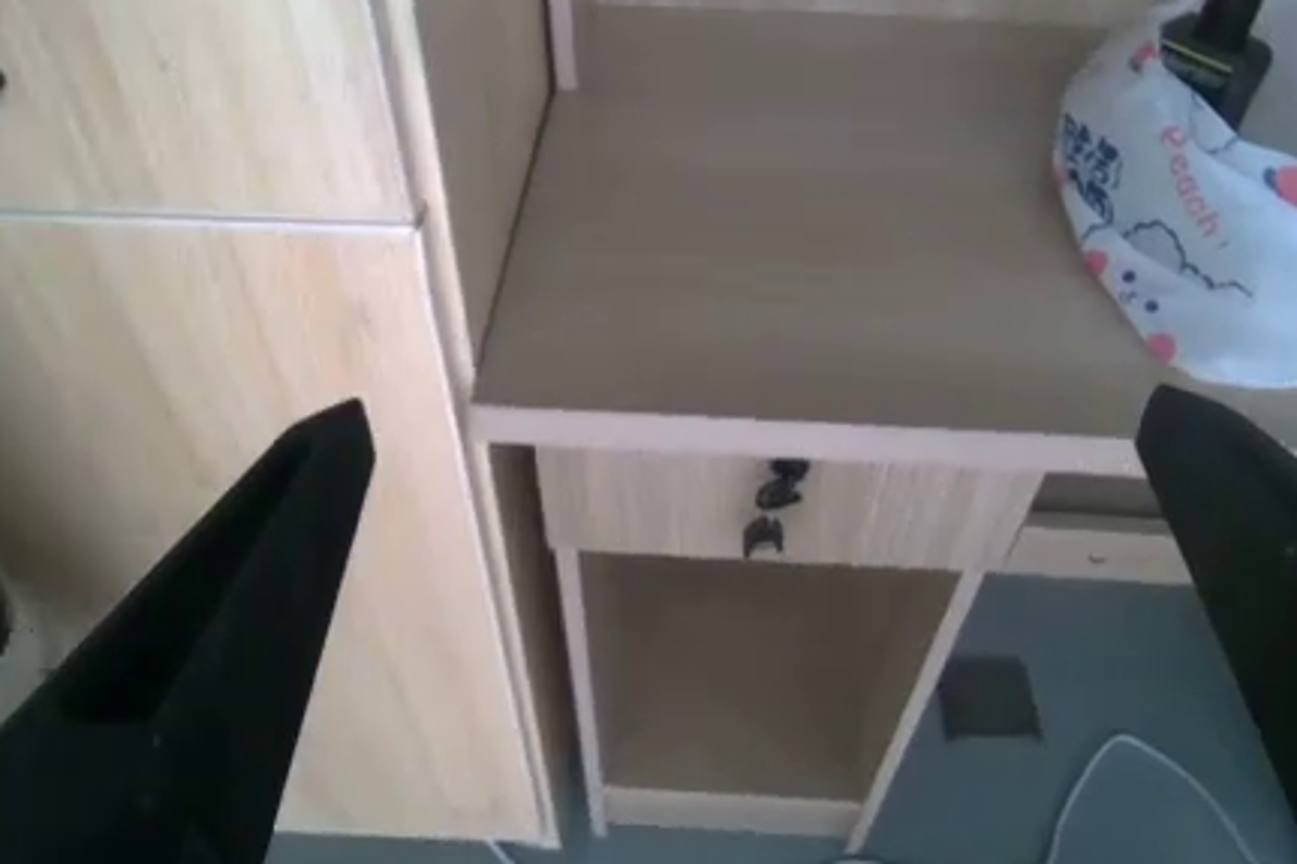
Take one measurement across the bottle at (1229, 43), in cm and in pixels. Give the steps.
True size ≈ 5.7 cm
Edge pixels: (1178, 18), (1269, 63)
Size in the image = √((1269 - 1178)² + (63 - 18)²) = 102 px
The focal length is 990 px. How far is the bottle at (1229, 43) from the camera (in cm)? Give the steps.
Distance = focal length · true size / size in the image = 990 · 5.7 / 102 = 55.3 cm
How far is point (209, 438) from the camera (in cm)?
52.1
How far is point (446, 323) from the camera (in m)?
0.471
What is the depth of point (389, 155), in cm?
39.2
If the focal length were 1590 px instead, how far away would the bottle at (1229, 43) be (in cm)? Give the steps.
Distance = focal length · true size / size in the image = 1590 · 5.7 / 102 = 88.9 cm
